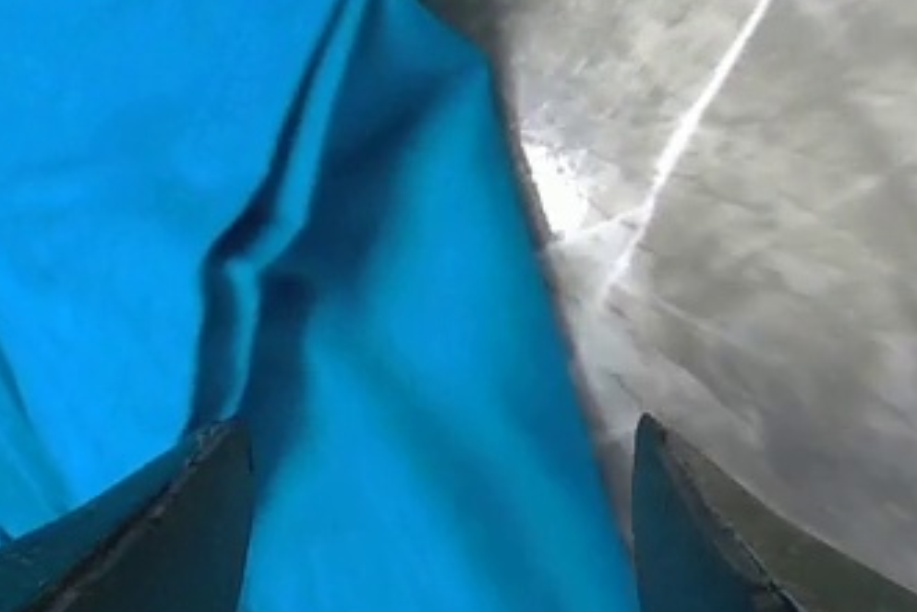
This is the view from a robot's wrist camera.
Q: Determine whether the gripper is lined up with the blue cloth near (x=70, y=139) to a tolerance of 5 cm. Write 1 for yes and 0 for no.
A: 0
Q: Advance the TCP 10 cm along its approach direction: would it remain short of the blue cloth? Write 1 for yes and 0 for no.
A: 0
